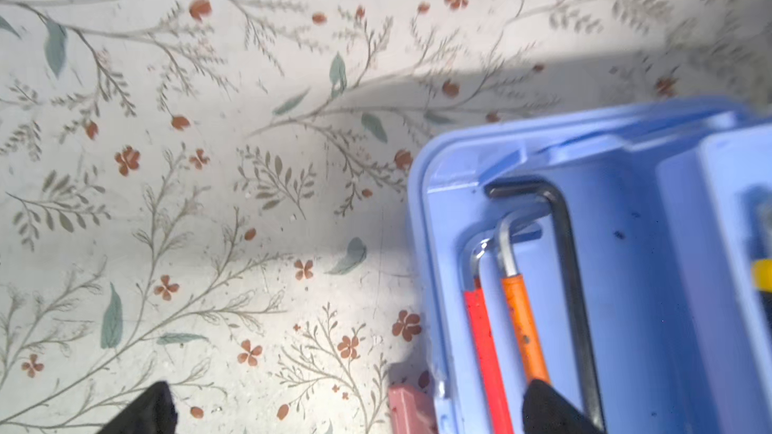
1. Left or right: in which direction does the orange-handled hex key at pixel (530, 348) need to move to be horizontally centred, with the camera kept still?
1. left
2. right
1.
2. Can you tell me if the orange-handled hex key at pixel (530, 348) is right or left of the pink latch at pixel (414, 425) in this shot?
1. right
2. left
1.
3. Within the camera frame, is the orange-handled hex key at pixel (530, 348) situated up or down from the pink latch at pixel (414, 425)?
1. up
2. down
1.
